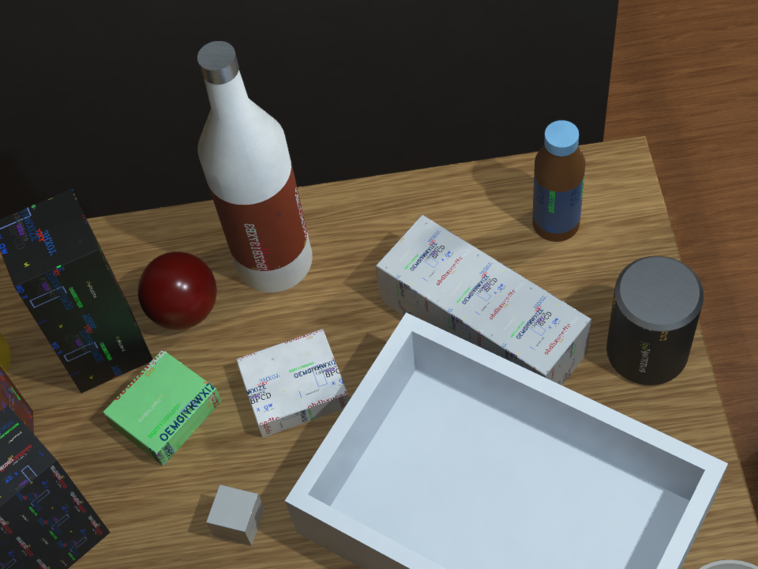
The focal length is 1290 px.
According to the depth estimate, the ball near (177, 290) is 118.0 cm from the camera.
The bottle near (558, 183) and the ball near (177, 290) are 36.0 cm apart.
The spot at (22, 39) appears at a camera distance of 133.0 cm.
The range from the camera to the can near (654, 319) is 107.7 cm.
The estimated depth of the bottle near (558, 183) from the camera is 117.1 cm.
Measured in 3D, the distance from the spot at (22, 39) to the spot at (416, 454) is 59.6 cm.
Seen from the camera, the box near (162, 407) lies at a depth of 116.4 cm.
